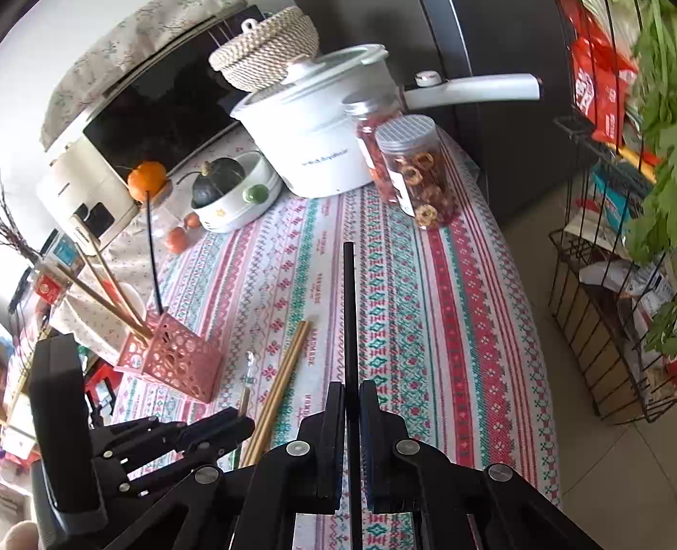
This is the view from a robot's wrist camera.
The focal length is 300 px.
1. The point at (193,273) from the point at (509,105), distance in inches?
~25.6 inches
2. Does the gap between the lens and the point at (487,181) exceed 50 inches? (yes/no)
No
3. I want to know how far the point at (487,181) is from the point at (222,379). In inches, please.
~22.5 inches
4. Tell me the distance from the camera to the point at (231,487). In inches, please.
~2.3 inches
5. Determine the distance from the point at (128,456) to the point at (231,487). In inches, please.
~5.7 inches
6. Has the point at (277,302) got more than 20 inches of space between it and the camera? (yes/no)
No
